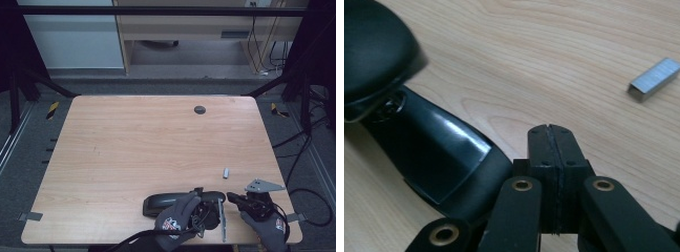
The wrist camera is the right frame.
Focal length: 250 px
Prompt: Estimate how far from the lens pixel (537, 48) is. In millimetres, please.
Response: 202 mm, roughly.

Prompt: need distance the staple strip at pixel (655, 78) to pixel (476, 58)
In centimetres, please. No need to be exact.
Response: That's roughly 14 cm.

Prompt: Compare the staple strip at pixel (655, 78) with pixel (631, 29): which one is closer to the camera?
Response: The staple strip at pixel (655, 78) is in front.

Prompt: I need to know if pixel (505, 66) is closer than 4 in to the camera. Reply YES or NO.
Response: NO

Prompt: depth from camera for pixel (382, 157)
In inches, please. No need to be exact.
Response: It's roughly 7 in from the lens.

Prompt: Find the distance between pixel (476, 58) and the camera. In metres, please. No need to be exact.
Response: Around 0.21 m.

